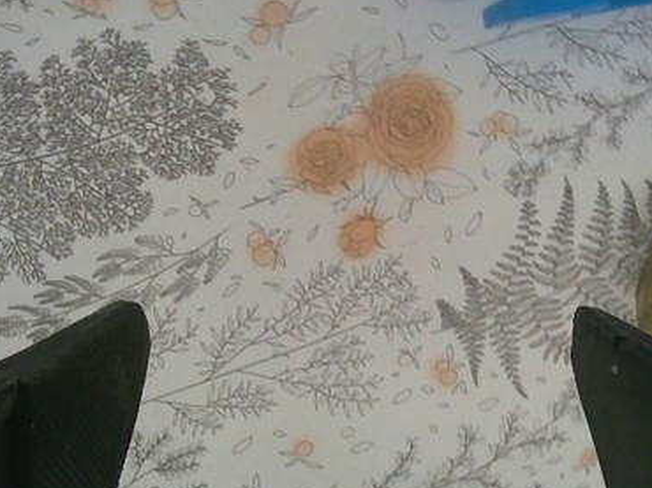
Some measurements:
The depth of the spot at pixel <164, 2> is twelve inches.
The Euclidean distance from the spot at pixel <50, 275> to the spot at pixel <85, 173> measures two inches.
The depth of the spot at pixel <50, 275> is twelve inches.
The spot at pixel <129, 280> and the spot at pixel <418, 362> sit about six inches from each other.
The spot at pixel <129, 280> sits twelve inches from the camera.
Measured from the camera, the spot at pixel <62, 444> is four inches away.
